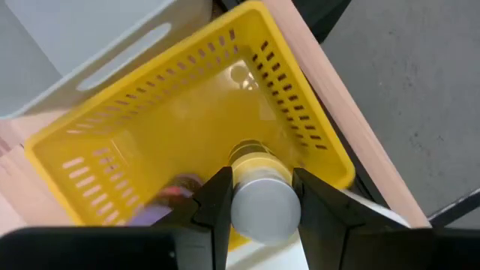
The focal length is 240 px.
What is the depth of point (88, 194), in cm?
15.3
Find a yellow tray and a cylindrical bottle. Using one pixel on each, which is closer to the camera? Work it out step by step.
Yellow tray: at (220, 93), depth ≈ 18.3 cm
Cylindrical bottle: at (265, 202), depth ≈ 8.7 cm
Comparison: 8.7 < 18.3
Answer: cylindrical bottle
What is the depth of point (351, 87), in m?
1.045
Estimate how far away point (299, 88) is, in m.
0.133
